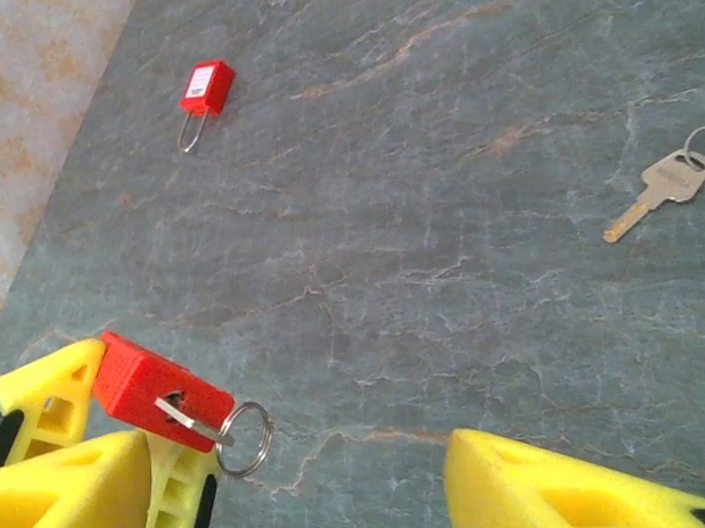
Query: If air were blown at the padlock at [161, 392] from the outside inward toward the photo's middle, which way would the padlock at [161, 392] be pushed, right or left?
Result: right
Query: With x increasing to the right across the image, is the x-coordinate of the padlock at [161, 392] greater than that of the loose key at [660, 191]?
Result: no
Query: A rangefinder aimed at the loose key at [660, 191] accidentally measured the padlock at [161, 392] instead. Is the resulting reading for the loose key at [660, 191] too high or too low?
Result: too low
